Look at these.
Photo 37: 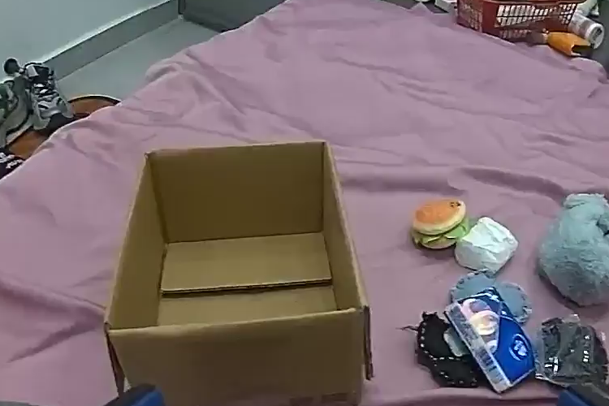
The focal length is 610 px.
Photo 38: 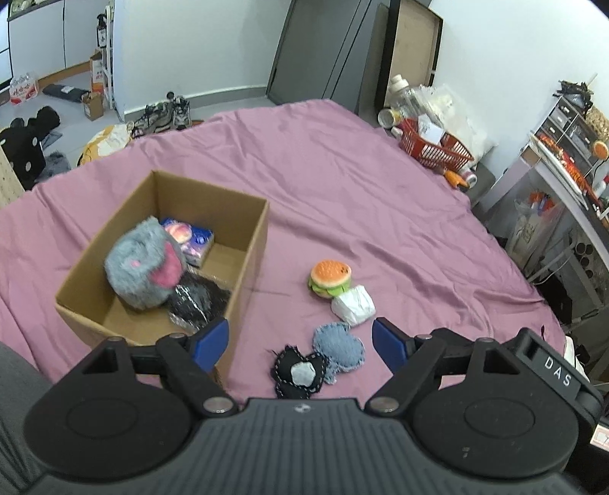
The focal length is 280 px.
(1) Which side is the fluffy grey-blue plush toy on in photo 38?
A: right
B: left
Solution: B
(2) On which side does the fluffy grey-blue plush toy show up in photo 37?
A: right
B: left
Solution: A
